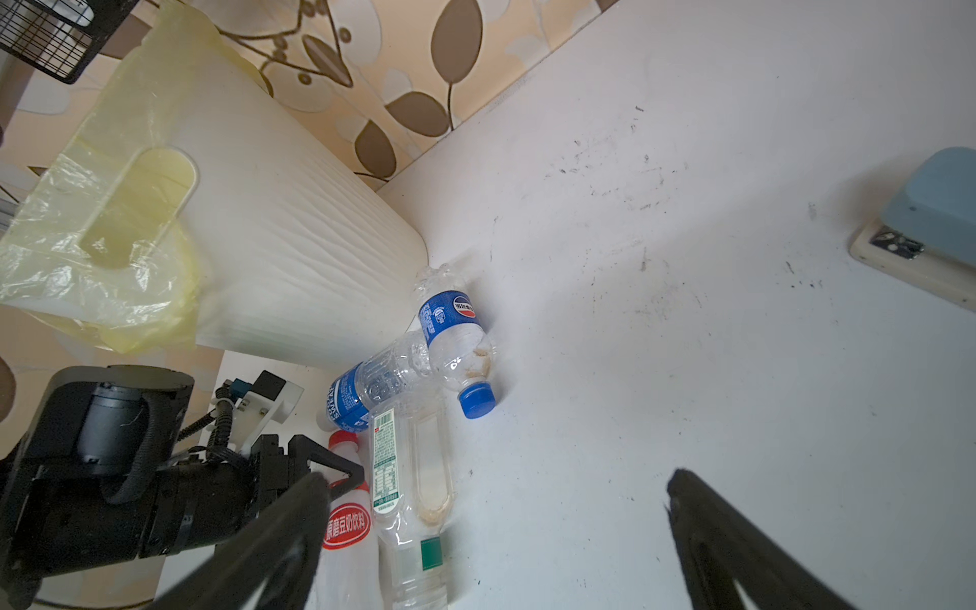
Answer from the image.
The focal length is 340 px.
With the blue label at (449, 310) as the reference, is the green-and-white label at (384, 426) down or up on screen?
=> down
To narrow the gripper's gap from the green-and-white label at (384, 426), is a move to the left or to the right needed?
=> left
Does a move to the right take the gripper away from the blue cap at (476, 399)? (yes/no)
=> yes
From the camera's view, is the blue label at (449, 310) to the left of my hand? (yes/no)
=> yes
